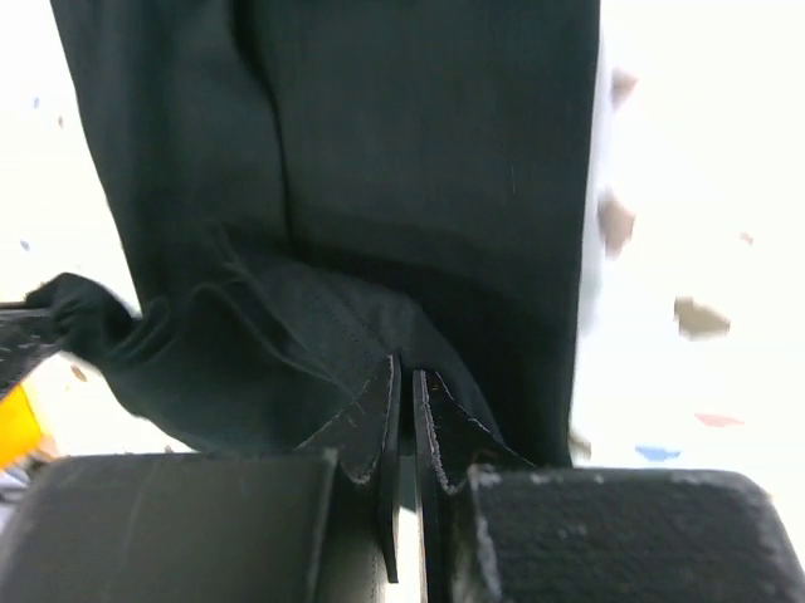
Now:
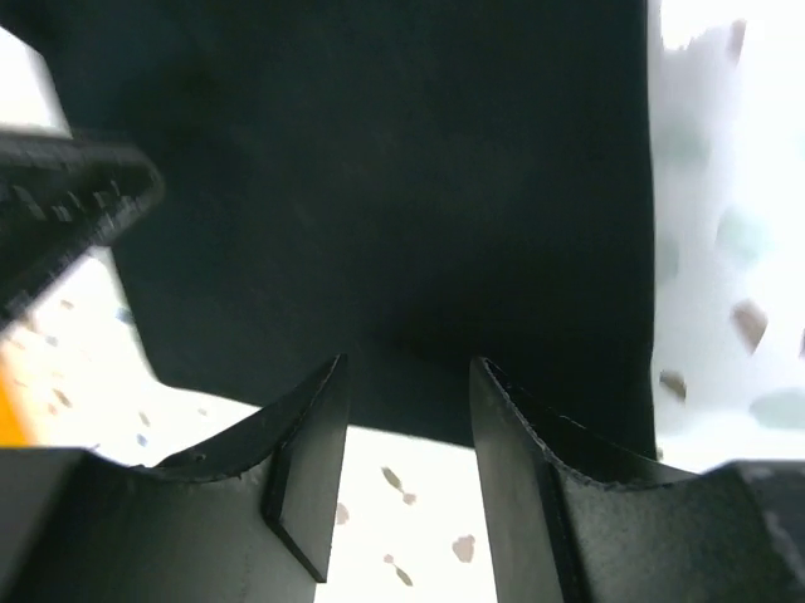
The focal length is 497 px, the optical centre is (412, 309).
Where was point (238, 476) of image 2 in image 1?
on the gripper
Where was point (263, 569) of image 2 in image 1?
on the gripper
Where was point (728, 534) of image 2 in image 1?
on the gripper
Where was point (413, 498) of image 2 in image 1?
hidden
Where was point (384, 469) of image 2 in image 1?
hidden
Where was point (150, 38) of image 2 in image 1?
out of view
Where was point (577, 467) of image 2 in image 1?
on the gripper
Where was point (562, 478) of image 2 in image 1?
on the gripper
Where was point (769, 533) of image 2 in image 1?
on the gripper
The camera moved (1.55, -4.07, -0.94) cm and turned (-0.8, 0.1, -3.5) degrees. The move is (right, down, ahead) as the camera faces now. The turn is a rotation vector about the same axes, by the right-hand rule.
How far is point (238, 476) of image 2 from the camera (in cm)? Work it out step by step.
Match in image 1: it moves with the camera, so can't triangulate
Depth ≈ 6.0 cm
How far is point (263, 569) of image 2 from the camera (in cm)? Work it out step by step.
Match in image 1: it moves with the camera, so can't triangulate
Depth ≈ 7.0 cm
